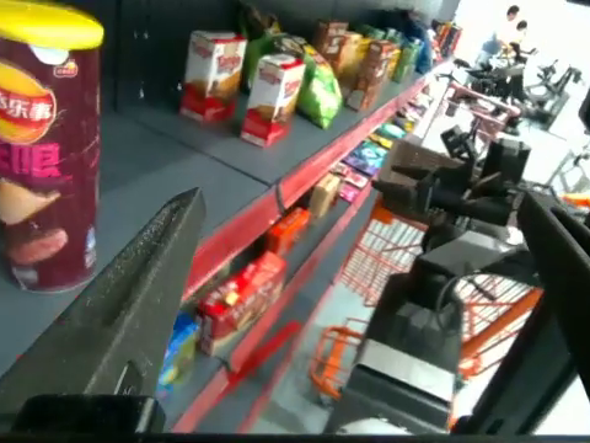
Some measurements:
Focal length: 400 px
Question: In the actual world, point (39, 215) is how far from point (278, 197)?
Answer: 13.9 inches.

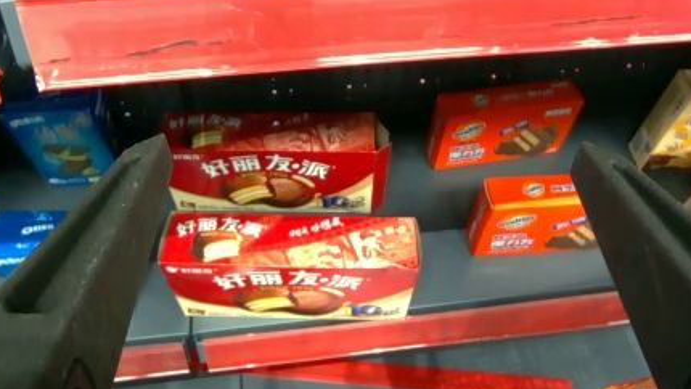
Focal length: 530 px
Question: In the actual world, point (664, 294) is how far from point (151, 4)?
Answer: 8.7 inches.

